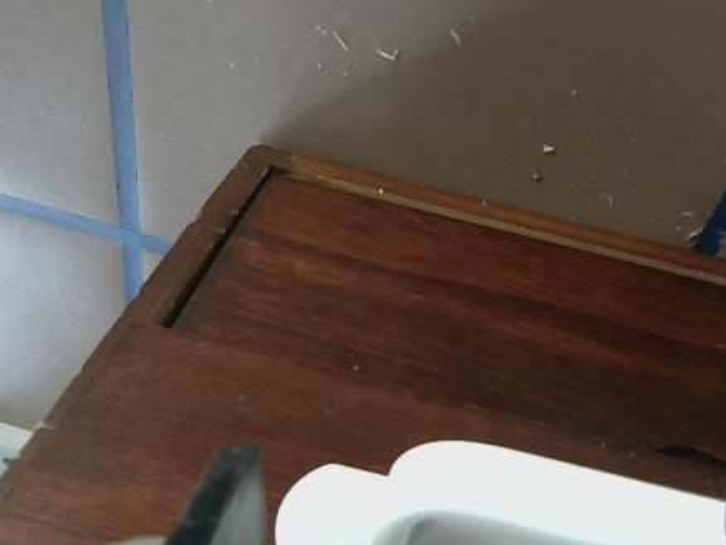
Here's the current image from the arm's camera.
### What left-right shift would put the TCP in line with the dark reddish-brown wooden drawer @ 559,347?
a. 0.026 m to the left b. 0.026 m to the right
b

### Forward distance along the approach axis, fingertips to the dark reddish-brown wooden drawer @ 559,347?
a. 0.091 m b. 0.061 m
a

